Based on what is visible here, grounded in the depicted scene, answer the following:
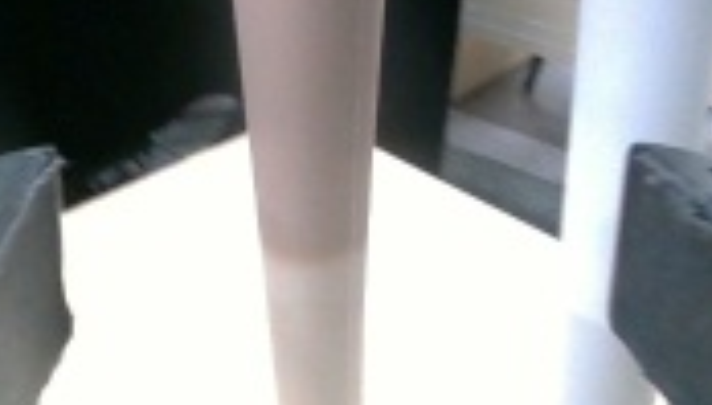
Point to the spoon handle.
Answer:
(304, 71)

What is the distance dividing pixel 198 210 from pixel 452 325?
0.21m

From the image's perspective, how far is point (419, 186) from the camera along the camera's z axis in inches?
25.88

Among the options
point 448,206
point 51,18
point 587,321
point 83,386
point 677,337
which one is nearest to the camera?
point 677,337

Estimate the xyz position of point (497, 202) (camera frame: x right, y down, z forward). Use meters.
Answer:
(0.281, -0.002, 1.860)

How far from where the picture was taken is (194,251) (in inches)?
23.42

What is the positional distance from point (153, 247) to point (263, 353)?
0.13 metres

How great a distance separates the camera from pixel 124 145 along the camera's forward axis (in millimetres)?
1690

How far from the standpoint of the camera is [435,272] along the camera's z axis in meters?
0.57

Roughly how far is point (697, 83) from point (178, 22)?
5.307 feet

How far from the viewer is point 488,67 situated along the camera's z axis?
223.5 cm

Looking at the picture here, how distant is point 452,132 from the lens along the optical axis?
6.842 feet

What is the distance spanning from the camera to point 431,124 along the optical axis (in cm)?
163.1

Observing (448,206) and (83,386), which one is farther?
(448,206)

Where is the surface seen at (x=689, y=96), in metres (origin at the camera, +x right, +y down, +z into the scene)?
(0.046, -0.015, 0.130)

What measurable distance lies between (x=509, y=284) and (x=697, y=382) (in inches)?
18.70

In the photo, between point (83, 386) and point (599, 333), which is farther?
point (83, 386)

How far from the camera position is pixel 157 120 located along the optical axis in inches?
68.05
